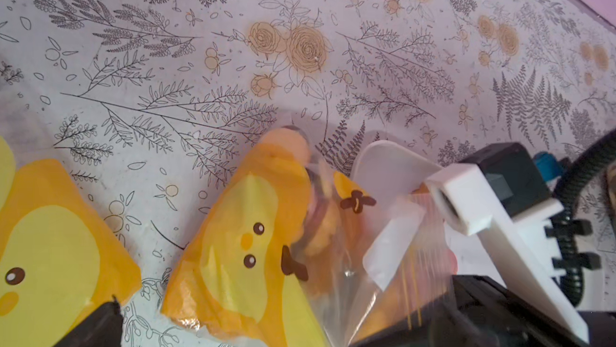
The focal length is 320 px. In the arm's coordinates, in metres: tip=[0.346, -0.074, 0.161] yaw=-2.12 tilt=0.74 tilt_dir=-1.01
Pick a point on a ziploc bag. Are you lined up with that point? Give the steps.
Ziploc bag: at (254, 272)
Where the gripper would land if lowered vertically: (215, 257)
Offset right in the picture ≈ 0.023 m
Offset up in the picture ≈ -0.008 m
Picture right, in the arm's axes = (cos(yaw), sin(yaw)) = (cos(-2.12), sin(-2.12)) = (-0.522, -0.853)
Picture up, in the arm's axes = (-sin(yaw), cos(yaw)) = (0.853, -0.522)
Move = offset right × picture right + offset up × picture up = 0.023 × (-0.522, -0.853) + (-0.008) × (0.853, -0.522) = (-0.019, -0.015) m
Target = tip + move = (0.346, -0.074) + (-0.019, -0.015) = (0.327, -0.089) m
Distance to move = √((-0.019)² + (-0.015)²) = 0.024 m
Lined up (within 0.02 m)? 0.024 ≥ 0.02, so no
